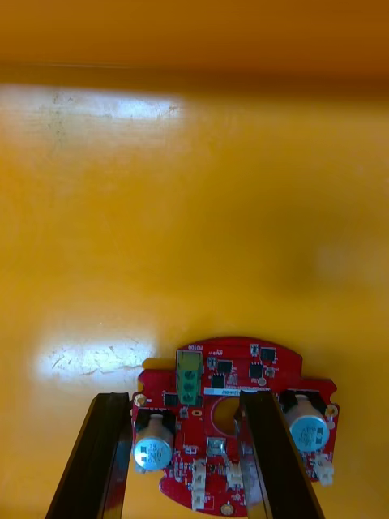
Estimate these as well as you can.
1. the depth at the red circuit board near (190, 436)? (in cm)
approximately 14.4 centimetres
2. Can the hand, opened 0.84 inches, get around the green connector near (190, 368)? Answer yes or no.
yes
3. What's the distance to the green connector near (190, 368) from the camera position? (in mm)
approximately 135 millimetres
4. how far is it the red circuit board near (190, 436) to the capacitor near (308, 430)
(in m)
approximately 0.052 metres
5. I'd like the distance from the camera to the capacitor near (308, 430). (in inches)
approximately 5.0 inches
